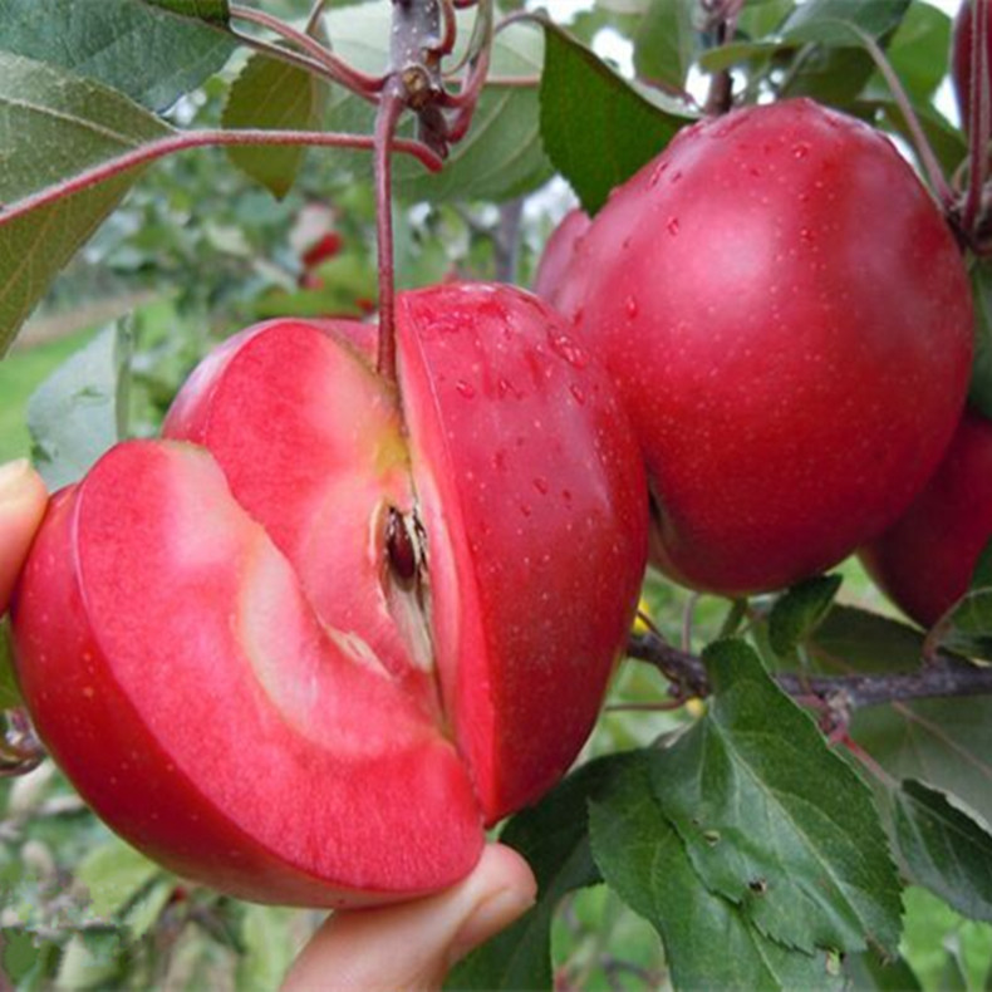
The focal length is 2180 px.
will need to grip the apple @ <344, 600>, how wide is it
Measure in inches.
~2.9 inches

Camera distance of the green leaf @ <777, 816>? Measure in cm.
~32.7 centimeters

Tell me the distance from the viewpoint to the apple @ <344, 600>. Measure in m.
~0.317 meters

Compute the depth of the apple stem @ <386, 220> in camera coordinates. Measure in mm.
~312 millimeters

